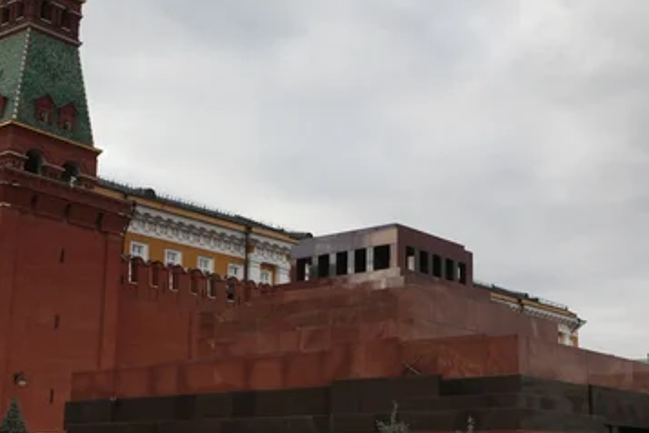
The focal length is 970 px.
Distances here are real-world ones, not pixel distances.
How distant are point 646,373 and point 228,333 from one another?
987 centimetres

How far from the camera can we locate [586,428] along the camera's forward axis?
58.1 ft

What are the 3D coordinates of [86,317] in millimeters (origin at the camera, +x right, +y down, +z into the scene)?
(-8610, 3669, 35390)

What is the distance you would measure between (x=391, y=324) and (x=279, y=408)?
2.88m

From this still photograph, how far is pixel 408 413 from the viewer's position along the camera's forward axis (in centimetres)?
1771

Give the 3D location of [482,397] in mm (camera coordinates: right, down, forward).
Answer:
(2792, 3196, 16824)

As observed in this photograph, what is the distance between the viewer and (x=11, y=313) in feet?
107

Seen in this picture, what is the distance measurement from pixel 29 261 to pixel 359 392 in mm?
18939

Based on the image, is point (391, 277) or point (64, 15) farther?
point (64, 15)

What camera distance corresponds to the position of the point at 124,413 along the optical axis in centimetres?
2264

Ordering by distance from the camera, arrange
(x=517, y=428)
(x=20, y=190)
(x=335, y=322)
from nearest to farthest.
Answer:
(x=517, y=428)
(x=335, y=322)
(x=20, y=190)

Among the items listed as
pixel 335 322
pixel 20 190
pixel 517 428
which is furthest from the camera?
pixel 20 190

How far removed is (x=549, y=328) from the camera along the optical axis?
23468 millimetres

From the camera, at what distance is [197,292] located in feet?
133

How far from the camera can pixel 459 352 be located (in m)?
17.6

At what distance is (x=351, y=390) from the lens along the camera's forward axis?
18.5 m

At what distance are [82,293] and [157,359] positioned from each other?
4.42 metres

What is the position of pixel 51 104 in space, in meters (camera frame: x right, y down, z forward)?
(-9.90, -4.05, 35.94)

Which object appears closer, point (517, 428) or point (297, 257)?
point (517, 428)

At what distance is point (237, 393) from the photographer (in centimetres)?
2048

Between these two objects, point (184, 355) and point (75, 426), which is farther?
point (184, 355)

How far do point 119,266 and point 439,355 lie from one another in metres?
21.7

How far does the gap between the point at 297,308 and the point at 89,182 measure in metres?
16.9
